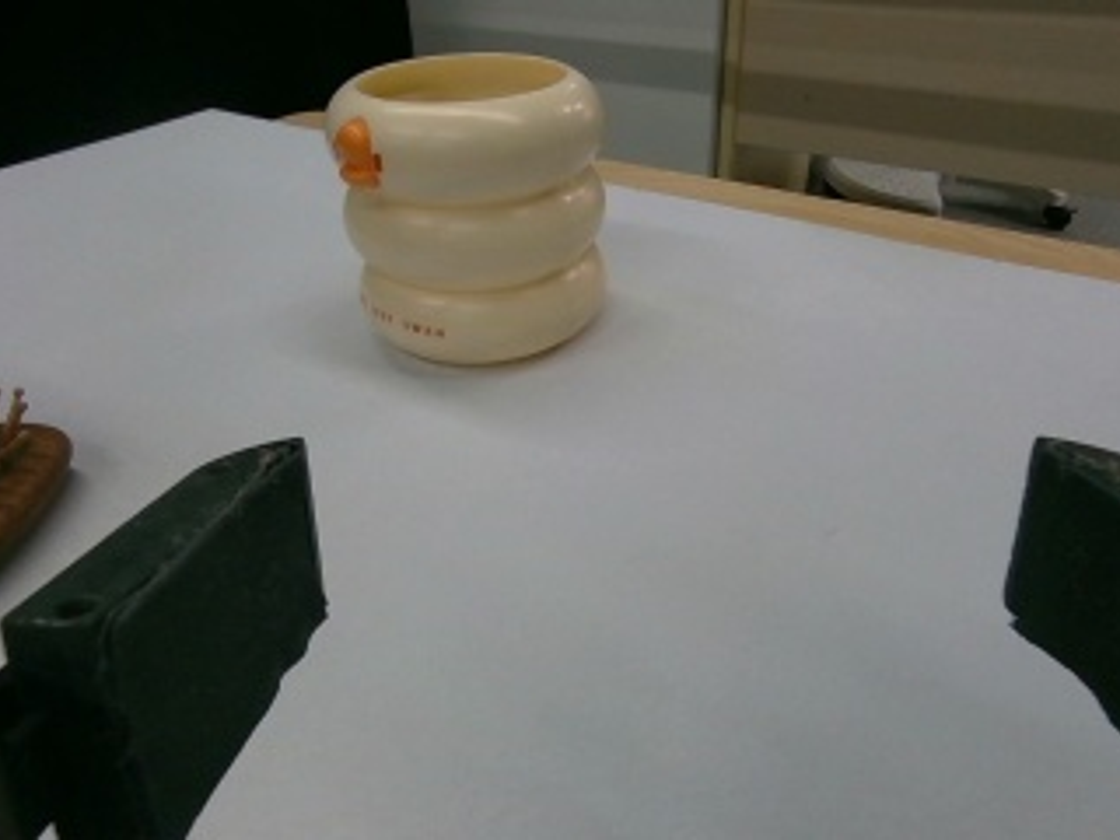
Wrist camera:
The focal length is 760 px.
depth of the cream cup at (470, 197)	25.7 cm
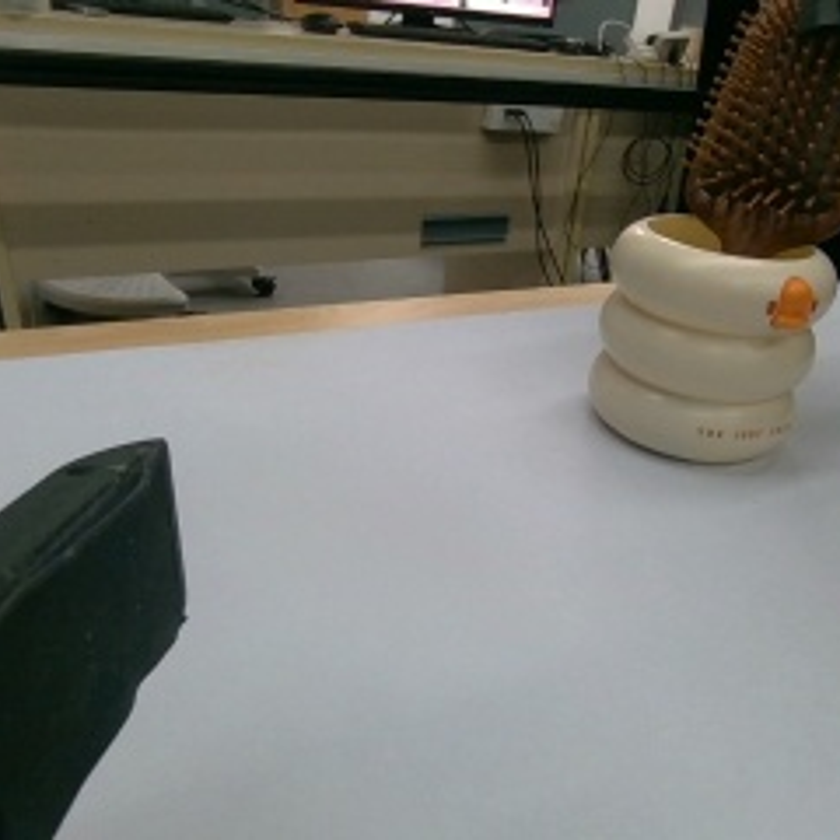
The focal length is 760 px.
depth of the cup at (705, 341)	33.3 cm
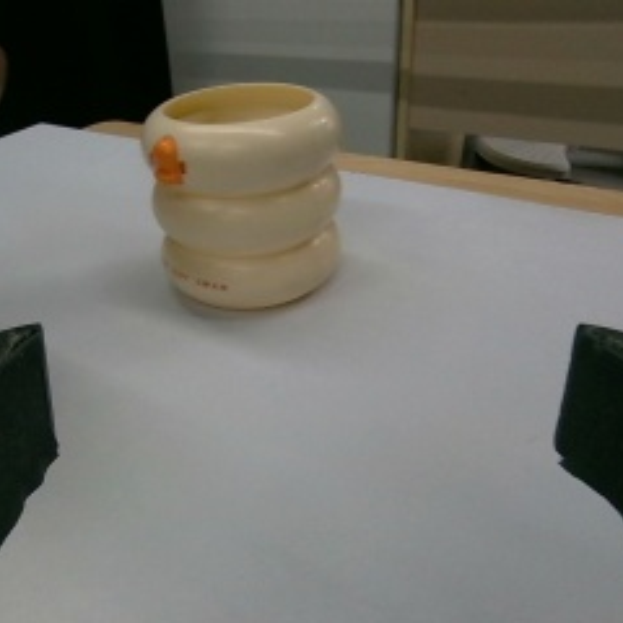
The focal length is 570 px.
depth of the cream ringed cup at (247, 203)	26.8 cm
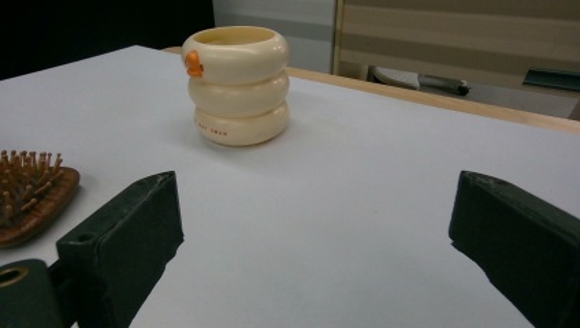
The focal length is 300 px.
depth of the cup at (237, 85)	26.5 cm
